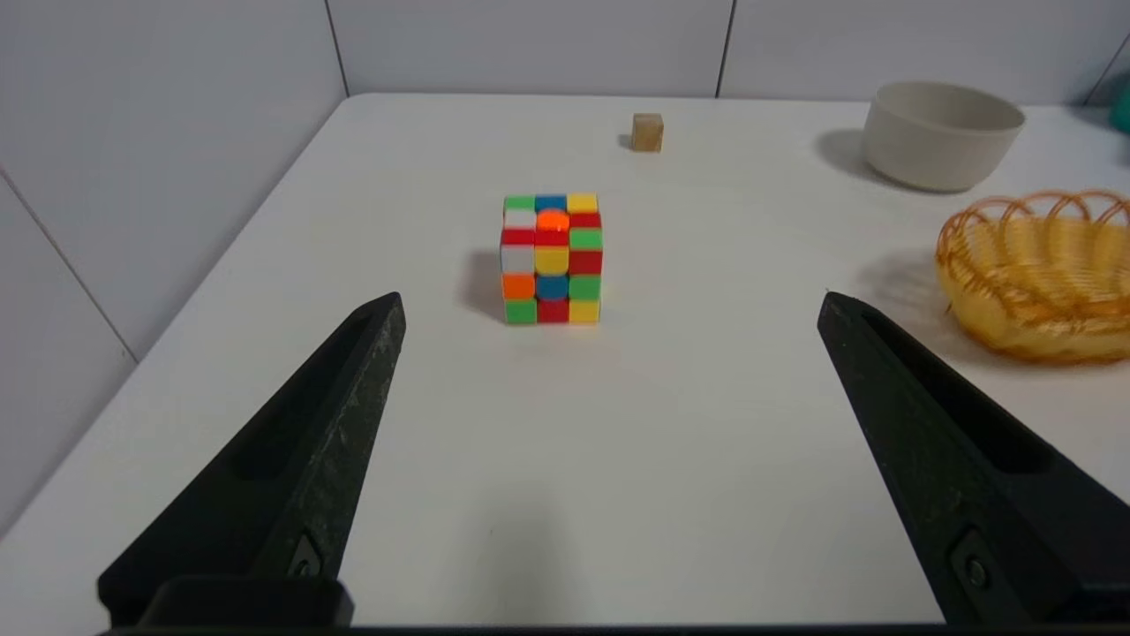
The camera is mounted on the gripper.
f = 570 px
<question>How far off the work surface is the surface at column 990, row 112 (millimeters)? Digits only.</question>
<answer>49</answer>
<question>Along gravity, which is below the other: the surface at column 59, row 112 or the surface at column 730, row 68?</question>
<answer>surface at column 730, row 68</answer>
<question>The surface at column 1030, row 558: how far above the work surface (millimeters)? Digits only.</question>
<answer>163</answer>
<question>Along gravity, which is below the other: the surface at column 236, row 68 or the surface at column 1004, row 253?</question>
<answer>surface at column 1004, row 253</answer>
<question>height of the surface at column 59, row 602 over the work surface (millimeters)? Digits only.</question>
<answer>0</answer>
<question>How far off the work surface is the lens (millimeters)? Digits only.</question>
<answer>228</answer>
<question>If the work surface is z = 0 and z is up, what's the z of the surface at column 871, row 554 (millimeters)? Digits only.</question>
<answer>0</answer>
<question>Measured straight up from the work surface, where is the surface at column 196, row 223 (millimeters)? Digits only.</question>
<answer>26</answer>
